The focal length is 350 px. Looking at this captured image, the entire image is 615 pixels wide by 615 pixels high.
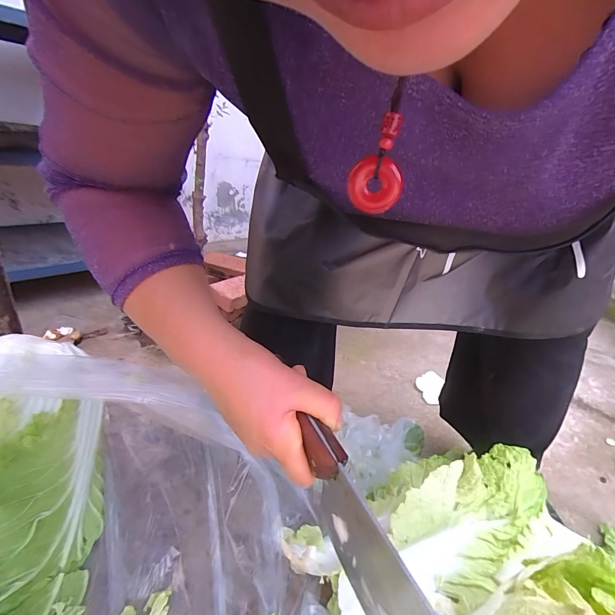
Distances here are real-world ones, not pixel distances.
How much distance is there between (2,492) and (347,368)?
34.17 inches

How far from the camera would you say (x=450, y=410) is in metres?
0.765

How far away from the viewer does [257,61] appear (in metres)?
0.199

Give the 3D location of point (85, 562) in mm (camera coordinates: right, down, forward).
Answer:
(-228, 262, 357)

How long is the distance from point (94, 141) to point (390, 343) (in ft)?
3.707

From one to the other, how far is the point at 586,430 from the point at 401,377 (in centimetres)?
49.0

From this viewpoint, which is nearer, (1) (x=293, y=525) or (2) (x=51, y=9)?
(2) (x=51, y=9)

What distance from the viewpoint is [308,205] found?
44.2cm

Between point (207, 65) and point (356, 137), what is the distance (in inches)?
3.84

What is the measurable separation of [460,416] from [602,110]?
682mm

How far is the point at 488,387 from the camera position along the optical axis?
2.086 feet

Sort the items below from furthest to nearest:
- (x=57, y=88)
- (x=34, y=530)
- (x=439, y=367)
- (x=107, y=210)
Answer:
(x=439, y=367), (x=34, y=530), (x=107, y=210), (x=57, y=88)

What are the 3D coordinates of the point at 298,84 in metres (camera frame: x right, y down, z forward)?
(-0.005, -0.133, 0.207)

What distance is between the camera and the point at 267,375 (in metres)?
0.263

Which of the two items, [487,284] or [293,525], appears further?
[487,284]

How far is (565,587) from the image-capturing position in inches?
11.53

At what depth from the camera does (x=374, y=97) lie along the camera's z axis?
197 mm

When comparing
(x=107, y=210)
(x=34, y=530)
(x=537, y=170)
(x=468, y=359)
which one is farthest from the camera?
(x=468, y=359)

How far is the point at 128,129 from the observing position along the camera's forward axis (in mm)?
239

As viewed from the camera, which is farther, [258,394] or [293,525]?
[293,525]

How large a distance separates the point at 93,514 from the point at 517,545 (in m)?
0.495

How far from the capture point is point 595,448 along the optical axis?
0.877 metres

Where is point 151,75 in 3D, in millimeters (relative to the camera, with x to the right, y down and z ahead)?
(-94, -140, 210)
